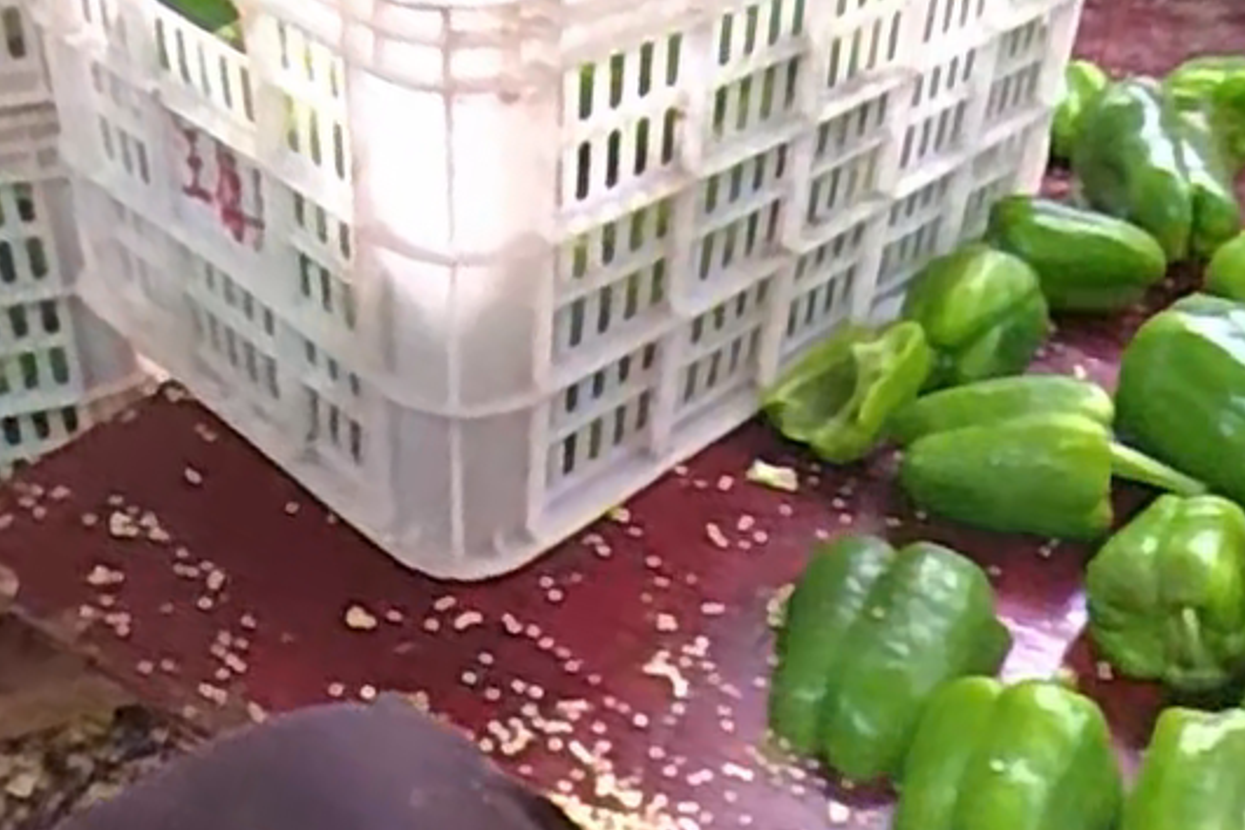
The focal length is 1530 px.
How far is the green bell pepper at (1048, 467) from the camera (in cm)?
73.4
